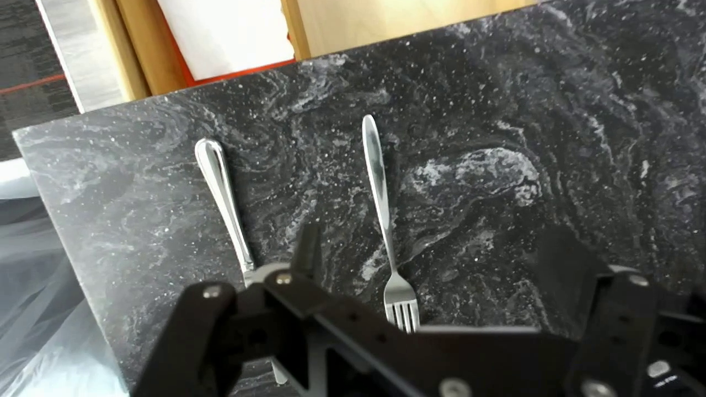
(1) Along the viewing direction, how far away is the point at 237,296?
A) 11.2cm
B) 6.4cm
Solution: A) 11.2cm
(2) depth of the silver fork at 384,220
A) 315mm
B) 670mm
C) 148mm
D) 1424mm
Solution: A) 315mm
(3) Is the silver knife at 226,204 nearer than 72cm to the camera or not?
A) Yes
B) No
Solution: A) Yes
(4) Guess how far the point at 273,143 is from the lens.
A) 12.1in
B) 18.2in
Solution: A) 12.1in
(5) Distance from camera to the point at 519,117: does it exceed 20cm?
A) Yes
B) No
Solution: A) Yes
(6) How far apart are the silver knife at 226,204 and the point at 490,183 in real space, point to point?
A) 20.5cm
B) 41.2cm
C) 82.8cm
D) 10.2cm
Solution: A) 20.5cm
